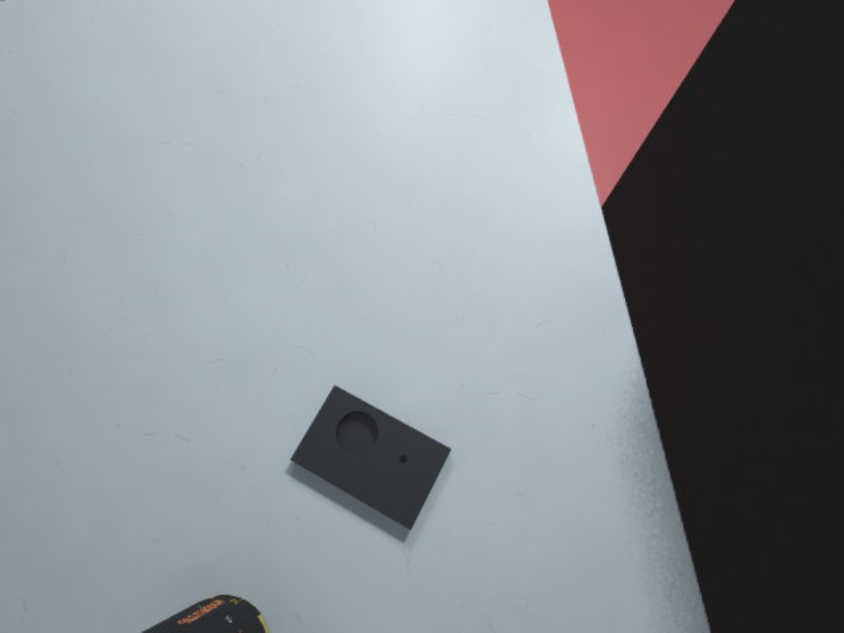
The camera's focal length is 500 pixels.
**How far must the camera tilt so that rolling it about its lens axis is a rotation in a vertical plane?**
72 degrees

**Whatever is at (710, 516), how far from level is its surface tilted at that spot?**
90 degrees

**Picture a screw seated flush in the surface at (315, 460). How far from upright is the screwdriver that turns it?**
0 degrees

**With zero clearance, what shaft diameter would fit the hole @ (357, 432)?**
3 centimetres

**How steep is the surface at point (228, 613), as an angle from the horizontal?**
90 degrees

